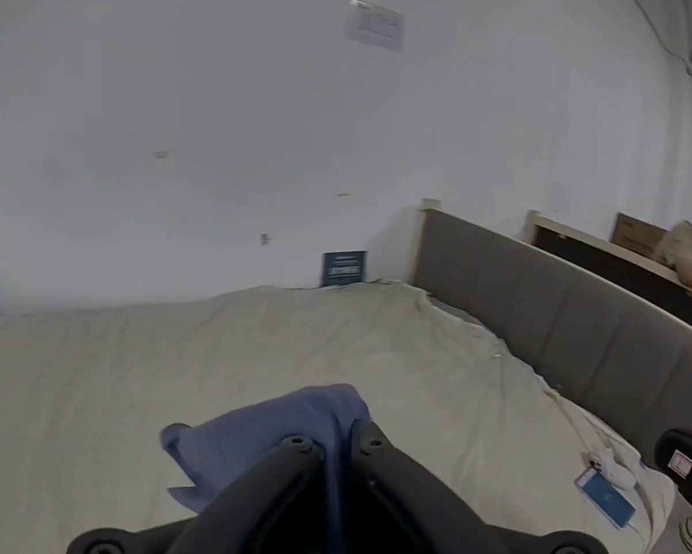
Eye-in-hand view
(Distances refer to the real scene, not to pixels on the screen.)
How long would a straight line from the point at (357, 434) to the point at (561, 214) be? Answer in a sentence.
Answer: I get 222.6 cm.
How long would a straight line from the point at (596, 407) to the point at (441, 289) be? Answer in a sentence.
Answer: I get 64.5 cm.
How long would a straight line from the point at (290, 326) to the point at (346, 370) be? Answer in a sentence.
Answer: I get 23.4 cm.
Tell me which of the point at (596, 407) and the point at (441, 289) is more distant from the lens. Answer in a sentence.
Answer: The point at (441, 289) sits farther back.
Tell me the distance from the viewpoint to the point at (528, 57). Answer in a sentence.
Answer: The point at (528, 57) sits about 121.5 cm away.
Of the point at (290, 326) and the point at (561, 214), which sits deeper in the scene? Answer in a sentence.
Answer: I think the point at (561, 214).
